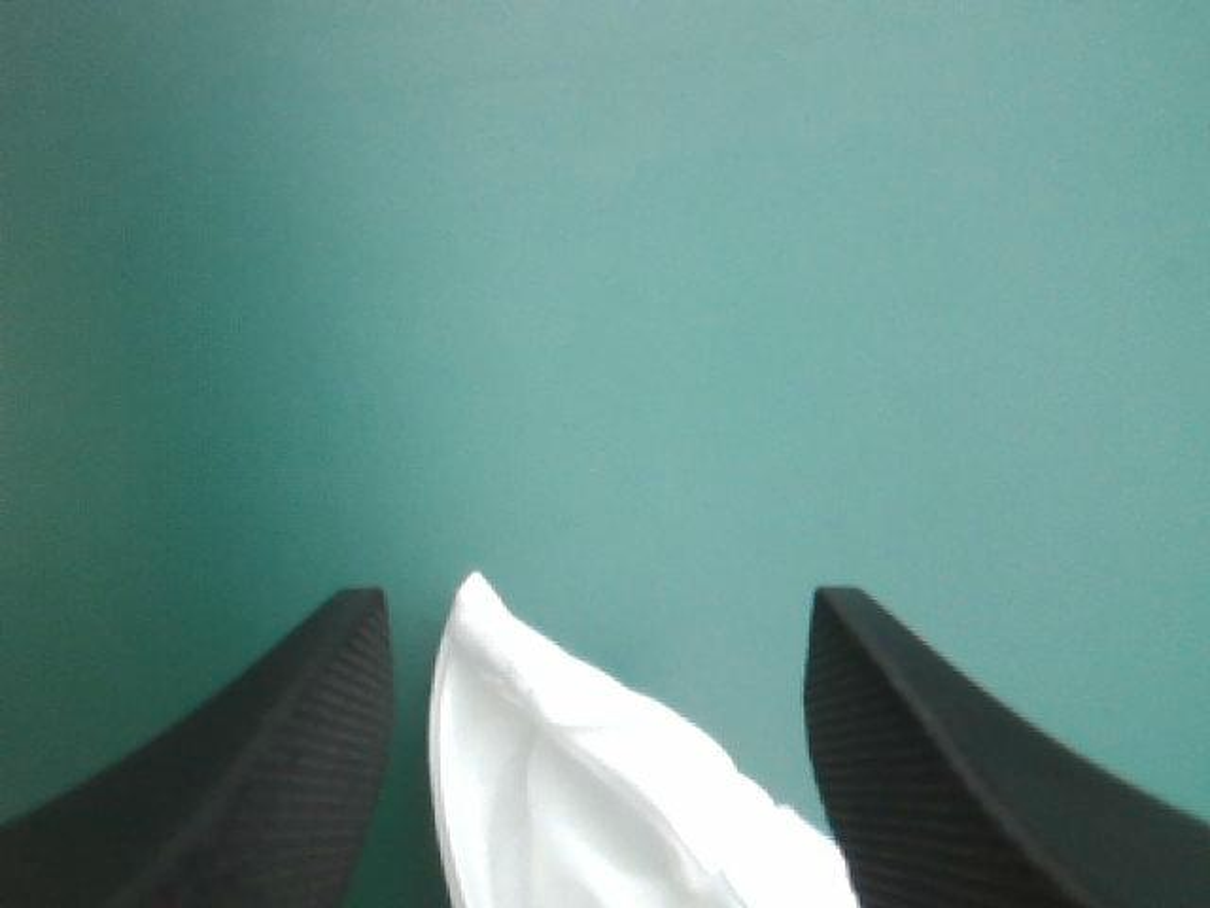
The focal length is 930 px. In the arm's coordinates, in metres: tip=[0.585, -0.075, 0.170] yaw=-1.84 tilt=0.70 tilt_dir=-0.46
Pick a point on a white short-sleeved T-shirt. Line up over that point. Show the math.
White short-sleeved T-shirt: at (570, 797)
Where the gripper would land: (553, 676)
Offset right in the picture ≈ 0.004 m
Offset up in the picture ≈ -0.022 m
Picture right, in the arm's axes = (cos(yaw), sin(yaw)) = (cos(-1.84), sin(-1.84)) = (-0.266, -0.964)
Picture up, in the arm's axes = (-sin(yaw), cos(yaw)) = (0.964, -0.266)
Move = offset right · picture right + offset up · picture up = 0.004 · (-0.266, -0.964) + (-0.022) · (0.964, -0.266) = (-0.022, 0.002) m
New position = tip + move = (0.585, -0.075) + (-0.022, 0.002) = (0.563, -0.073) m
Distance to move = √((-0.022)² + 0.002²) = 0.022 m
Lined up before moving (within 0.02 m)? 0.022 ≥ 0.02, so no
